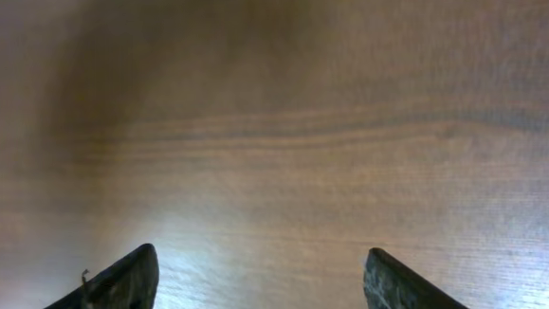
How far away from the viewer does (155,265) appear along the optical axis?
9.4cm

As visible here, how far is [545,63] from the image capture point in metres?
0.173

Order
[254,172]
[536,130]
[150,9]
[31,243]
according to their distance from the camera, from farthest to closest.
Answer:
[31,243], [150,9], [254,172], [536,130]

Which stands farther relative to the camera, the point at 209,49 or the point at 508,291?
the point at 209,49

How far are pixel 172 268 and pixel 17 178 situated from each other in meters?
0.266

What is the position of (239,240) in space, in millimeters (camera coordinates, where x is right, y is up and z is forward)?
(-31, -74, 266)

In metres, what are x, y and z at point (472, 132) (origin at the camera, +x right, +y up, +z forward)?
(0.120, 0.014, 0.190)

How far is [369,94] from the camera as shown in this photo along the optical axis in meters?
0.210

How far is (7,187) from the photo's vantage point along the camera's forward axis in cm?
40.3

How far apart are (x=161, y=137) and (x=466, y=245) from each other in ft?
0.836

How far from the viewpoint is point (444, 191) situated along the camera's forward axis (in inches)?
7.88

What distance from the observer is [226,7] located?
0.799 ft

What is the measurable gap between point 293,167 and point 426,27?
12.8cm

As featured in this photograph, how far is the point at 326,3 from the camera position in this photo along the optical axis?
0.213 metres

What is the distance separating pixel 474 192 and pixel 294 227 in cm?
12.4

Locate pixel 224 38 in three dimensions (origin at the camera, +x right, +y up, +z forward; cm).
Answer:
(-4.1, 9.4, 24.7)

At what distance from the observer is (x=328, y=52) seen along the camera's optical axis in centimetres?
21.7

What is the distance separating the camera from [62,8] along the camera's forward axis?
320mm

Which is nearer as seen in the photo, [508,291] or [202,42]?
[508,291]

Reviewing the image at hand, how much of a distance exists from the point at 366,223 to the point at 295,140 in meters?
0.078

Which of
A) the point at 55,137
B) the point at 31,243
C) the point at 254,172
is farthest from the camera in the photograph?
the point at 31,243

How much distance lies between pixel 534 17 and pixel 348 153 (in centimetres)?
12.7

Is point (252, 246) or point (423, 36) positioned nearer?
point (423, 36)
